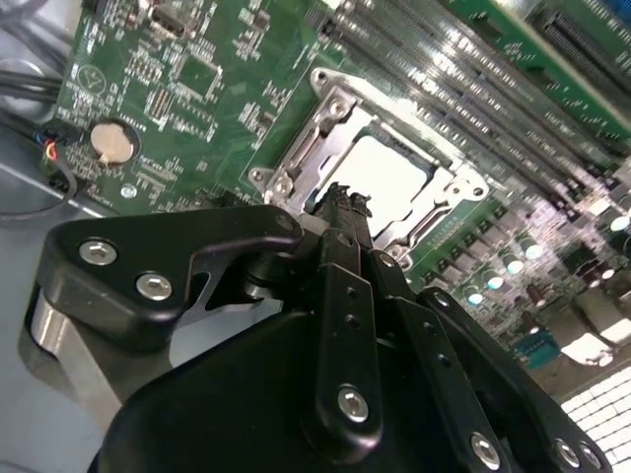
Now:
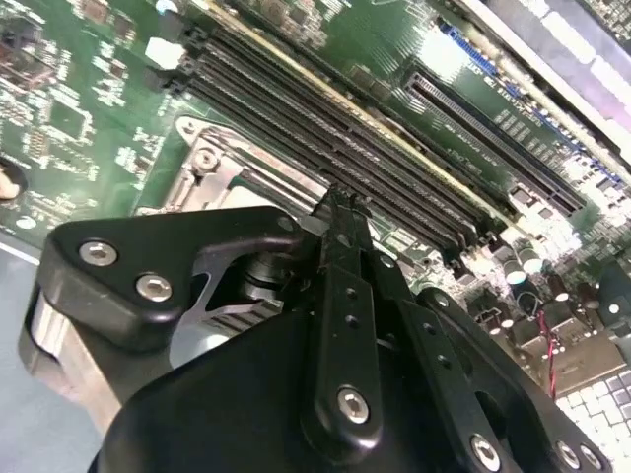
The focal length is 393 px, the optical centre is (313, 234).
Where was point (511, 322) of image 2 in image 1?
[611, 272]
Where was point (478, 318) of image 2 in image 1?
[579, 270]
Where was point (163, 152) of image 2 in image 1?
[288, 106]
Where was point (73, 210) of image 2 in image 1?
[179, 175]
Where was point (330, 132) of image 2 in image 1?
[459, 79]
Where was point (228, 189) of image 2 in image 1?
[353, 141]
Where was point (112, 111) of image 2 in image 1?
[246, 65]
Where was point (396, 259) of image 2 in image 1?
[503, 212]
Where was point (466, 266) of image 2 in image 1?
[580, 209]
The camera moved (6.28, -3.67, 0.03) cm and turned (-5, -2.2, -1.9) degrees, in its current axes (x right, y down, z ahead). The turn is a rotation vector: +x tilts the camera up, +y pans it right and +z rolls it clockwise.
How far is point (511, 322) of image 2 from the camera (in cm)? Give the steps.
In image 1: (611, 272)
Lens distortion: small
Without the rotation = (611, 272) rotated by (5, 2.2, 1.9) degrees = (633, 249)
Parallax in x = 633 - 511 = 122 px
Pixels from centre = 633 - 313 = 320 px
Depth = (focal length × move right - pixels from centre × move ahead) / parallax = (393 × 6.28 - 320 × 0.03) / 122 = (2468.04 - 9.6) / 122 = 2458.44 / 122 = 20.2 cm
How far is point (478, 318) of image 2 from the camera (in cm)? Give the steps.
In image 1: (579, 270)
Lens distortion: small
Without the rotation = (579, 270) rotated by (5, 2.2, 1.9) degrees = (599, 245)
Parallax in x = 599 - 478 = 121 px
Pixels from centre = 599 - 313 = 286 px
Depth = (focal length × move right - pixels from centre × move ahead) / parallax = (393 × 6.28 - 286 × 0.03) / 121 = (2468.04 - 8.58) / 121 = 2459.46 / 121 = 20.3 cm
